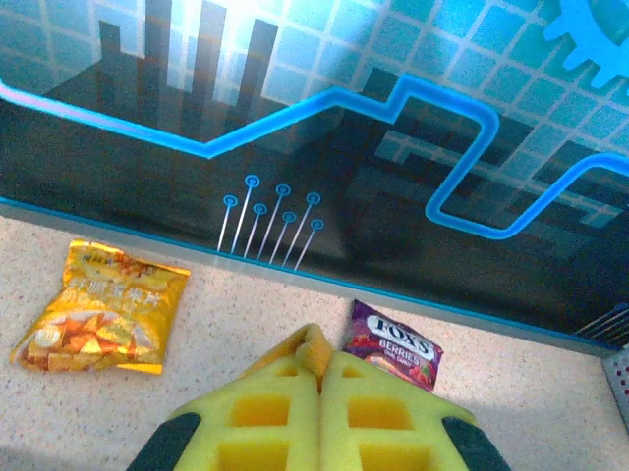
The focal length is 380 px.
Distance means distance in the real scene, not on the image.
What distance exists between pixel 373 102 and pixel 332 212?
0.486 ft

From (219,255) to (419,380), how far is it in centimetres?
29.8

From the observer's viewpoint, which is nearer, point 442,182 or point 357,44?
point 357,44

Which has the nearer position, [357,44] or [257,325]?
[357,44]

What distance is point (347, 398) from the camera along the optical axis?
0.069 metres

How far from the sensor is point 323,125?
0.381m

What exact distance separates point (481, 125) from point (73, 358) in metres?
0.450

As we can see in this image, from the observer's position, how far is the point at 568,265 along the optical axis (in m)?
0.523

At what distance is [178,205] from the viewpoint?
1.531 feet

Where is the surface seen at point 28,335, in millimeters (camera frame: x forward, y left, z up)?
(355, 269, -94)

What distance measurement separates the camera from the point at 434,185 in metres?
0.431

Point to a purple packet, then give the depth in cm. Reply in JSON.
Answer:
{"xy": [392, 348], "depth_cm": 46.4}

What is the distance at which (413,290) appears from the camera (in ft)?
1.894

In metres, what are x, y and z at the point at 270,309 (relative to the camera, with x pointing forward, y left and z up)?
(0.481, 0.055, -0.094)

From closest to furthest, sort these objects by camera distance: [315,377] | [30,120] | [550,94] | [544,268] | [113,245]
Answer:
1. [315,377]
2. [550,94]
3. [30,120]
4. [113,245]
5. [544,268]

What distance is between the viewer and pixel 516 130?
0.376 metres

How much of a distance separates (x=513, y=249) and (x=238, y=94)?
0.396 m

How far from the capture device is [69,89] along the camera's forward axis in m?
0.361

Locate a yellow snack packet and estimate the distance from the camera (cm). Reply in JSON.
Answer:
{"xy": [102, 312], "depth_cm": 37.8}
